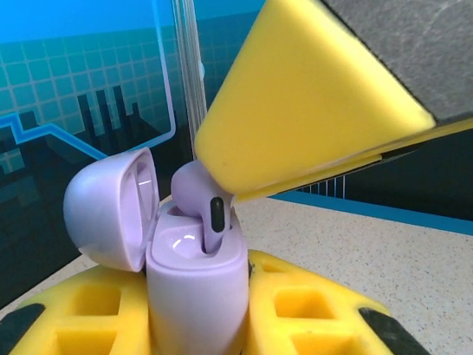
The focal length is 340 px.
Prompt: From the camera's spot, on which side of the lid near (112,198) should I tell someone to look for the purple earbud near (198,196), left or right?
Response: right

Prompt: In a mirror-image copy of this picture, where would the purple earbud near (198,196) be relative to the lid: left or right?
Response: left

